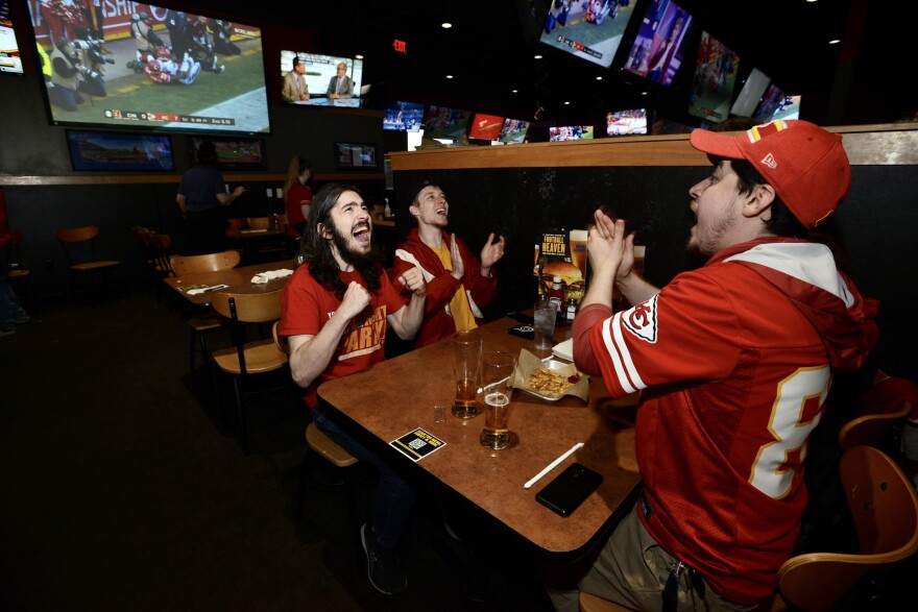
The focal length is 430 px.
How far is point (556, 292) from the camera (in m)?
2.256
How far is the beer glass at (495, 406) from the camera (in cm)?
118.1
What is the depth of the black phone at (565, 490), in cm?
100.0
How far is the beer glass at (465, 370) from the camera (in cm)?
131.7
